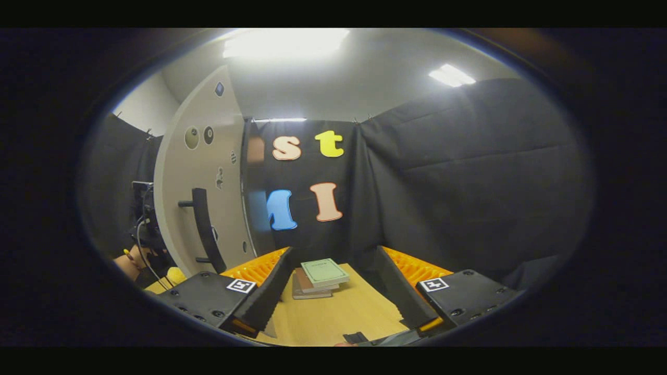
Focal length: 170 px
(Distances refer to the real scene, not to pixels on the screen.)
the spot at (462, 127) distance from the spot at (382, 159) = 510 mm
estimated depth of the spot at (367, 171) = 1011 mm
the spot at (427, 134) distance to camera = 667 mm
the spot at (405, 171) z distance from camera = 802 mm
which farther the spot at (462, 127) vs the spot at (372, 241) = the spot at (372, 241)
